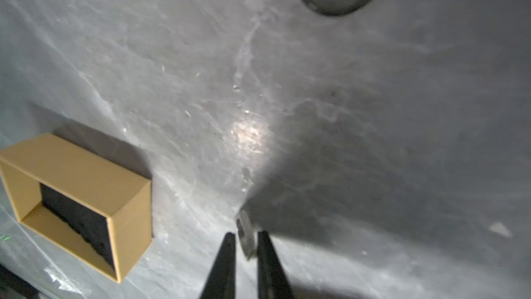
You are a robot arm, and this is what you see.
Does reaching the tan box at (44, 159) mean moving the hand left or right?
Left.
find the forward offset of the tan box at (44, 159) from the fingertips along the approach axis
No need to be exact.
3 centimeters.
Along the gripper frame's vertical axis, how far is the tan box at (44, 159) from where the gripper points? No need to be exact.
Up 2 centimeters.
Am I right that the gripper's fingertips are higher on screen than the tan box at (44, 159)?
No.
